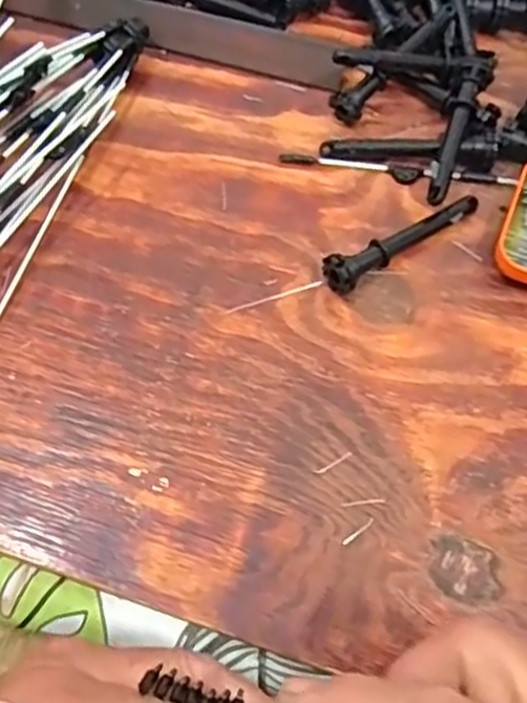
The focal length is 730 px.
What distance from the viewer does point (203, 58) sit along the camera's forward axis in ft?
1.507

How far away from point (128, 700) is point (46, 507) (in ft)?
0.402

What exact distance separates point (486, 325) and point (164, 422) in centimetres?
16.9

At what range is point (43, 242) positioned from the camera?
392 millimetres

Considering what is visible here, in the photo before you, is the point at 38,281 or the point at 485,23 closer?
the point at 38,281

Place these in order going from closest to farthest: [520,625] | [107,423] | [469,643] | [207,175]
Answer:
1. [469,643]
2. [520,625]
3. [107,423]
4. [207,175]

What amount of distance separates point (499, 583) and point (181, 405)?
16.2cm

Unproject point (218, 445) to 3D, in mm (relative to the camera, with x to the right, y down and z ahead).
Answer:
(-21, 45, 346)

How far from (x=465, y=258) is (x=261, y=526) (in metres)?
0.180

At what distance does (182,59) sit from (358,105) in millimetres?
122

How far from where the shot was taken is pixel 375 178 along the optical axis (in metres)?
0.416

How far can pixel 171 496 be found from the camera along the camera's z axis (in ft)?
1.098

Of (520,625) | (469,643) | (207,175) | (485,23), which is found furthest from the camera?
(485,23)

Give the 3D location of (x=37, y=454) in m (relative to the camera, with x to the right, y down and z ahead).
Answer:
(-0.108, 0.049, 0.341)

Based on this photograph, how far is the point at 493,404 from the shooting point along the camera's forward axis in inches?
14.09

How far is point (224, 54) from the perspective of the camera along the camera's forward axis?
457 millimetres

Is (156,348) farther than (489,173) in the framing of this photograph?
No

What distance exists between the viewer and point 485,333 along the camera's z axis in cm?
37.3

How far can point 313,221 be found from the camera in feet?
1.323

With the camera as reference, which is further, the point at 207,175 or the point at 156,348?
the point at 207,175

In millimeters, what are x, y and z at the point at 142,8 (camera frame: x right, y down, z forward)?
(-78, -221, 459)

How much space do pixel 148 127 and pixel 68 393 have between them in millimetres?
176

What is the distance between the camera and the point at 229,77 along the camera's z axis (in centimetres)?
45.3
